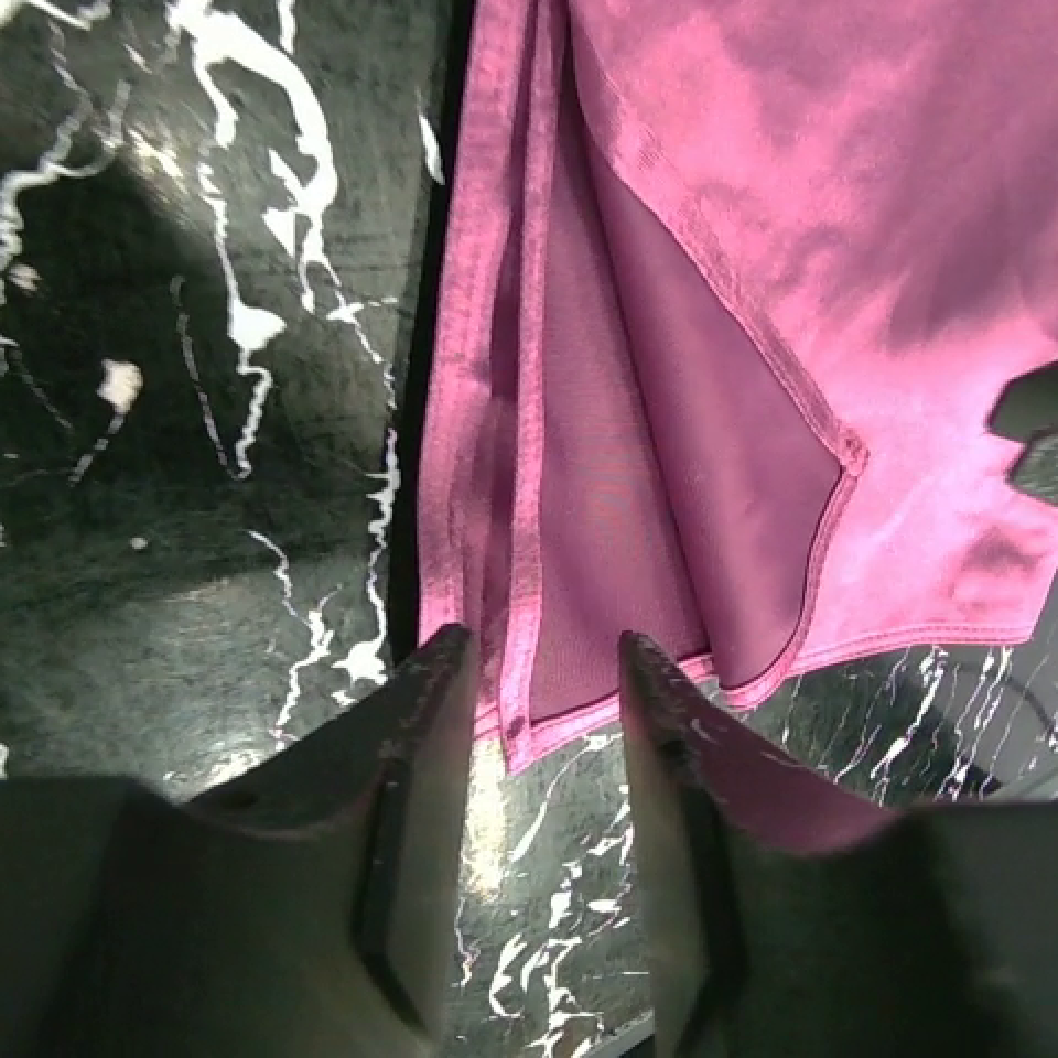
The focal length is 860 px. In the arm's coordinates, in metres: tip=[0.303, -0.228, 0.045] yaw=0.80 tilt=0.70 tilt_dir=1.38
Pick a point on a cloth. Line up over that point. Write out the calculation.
Cloth: pixel (768, 241)
Where the gripper would land: (461, 569)
Error right in the image ~ 0.074 m
Error up in the image ~ 0.057 m
Image right, in the arm's axes = (cos(yaw), sin(yaw)) = (cos(0.80), sin(0.80)) = (0.697, 0.717)
Image up, in the arm's axes = (-sin(yaw), cos(yaw)) = (-0.717, 0.697)
Move = error right * image right + error up * image up = 0.074 * (0.697, 0.717) + 0.057 * (-0.717, 0.697) = (0.011, 0.093) m
New position = tip + move = (0.303, -0.228) + (0.011, 0.093) = (0.314, -0.135) m
Length of the move = sqrt(0.011**2 + 0.093**2) = 0.094 m
Lined up to begin with (within 0.02 m)? 0.094 >= 0.02, so no
